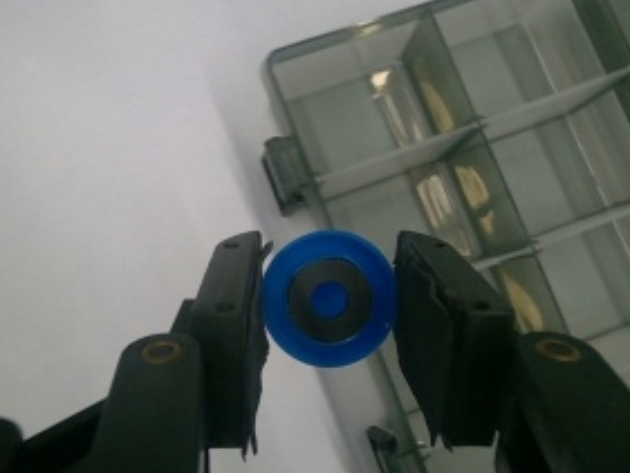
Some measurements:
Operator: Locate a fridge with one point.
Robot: I'd need a view that shows the fridge, and this one doesn't.
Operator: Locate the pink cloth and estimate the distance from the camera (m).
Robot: I don't see the pink cloth anywhere in the frame.
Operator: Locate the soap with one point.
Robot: The camera can't see the soap from here.
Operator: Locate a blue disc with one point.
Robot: (328,301)
